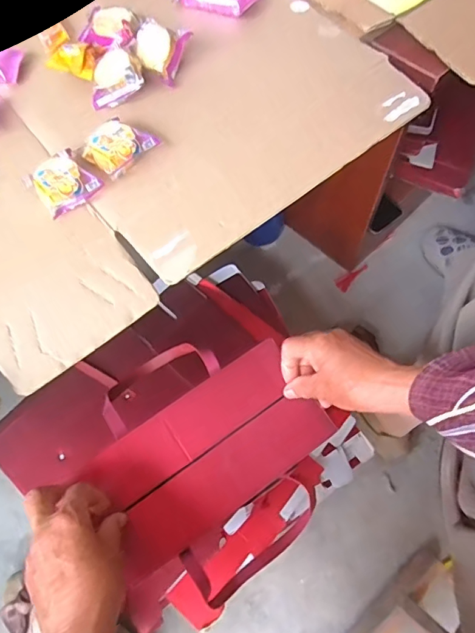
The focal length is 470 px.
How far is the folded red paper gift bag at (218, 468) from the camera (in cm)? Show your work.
Edge pixels: (127, 555), (327, 414)
Real span ≈ 24.7 cm
Apparent span = sqrt((327 - 127)^2 + (555 - 414)^2) = 245 px
Depth = focal length * real span / apparent span = 470 * 24.7 / 245 = 47.4 cm
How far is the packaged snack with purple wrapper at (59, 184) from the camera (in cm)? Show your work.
Edge pixels: (52, 218), (102, 181)
Real span ≈ 5.5 cm
Apparent span = sqrt((102 - 52)^2 + (218 - 181)^2) = 62 px
Depth = focal length * real span / apparent span = 470 * 5.5 / 62 = 41.7 cm
